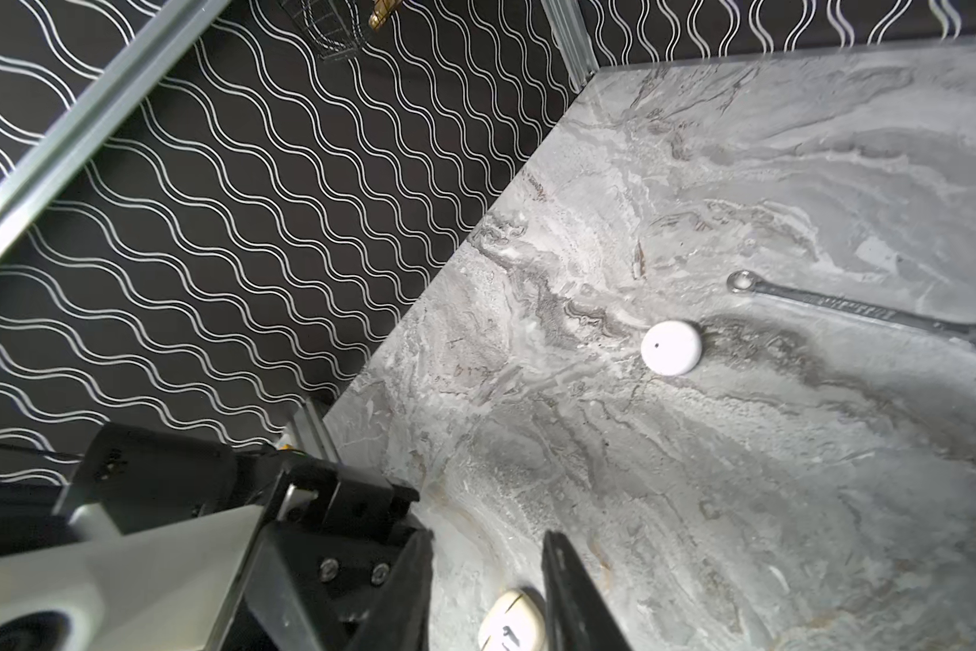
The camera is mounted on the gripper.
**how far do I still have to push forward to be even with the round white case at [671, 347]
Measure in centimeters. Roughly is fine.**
24 centimeters

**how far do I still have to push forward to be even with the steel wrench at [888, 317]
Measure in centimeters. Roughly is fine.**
19 centimeters

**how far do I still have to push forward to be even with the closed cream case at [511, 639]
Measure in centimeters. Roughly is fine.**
11 centimeters

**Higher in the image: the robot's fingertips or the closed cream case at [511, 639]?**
the robot's fingertips

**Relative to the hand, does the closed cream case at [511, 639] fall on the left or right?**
right

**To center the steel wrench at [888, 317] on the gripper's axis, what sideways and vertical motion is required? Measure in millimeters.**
right: 297 millimeters, down: 28 millimeters

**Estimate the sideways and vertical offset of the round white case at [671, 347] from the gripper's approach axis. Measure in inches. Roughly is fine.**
right: 6 inches, down: 3 inches

